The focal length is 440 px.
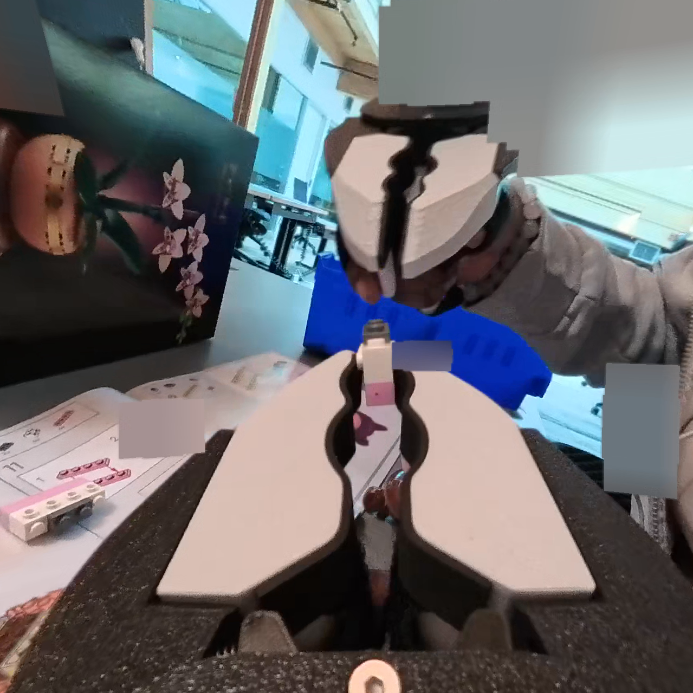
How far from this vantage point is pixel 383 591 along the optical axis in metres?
0.195

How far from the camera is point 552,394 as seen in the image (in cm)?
75.5

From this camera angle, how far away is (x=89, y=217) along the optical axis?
28.0cm

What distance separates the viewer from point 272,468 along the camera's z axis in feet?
0.276

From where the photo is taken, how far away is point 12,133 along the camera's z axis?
8.99 inches

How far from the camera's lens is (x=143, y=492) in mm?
212

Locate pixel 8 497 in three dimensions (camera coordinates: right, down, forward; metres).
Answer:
(-0.142, 0.066, 0.191)

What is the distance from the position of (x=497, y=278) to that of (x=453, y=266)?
2.33 inches

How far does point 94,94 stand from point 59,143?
0.033 metres

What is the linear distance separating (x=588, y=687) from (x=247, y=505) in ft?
0.184

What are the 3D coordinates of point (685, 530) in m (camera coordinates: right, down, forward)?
(0.160, 0.088, 0.186)

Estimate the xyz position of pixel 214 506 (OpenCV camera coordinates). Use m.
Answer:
(-0.023, 0.029, 0.077)

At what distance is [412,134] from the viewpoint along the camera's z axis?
20.9 cm

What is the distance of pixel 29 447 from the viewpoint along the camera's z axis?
0.223 meters

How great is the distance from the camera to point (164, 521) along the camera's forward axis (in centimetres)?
7.5
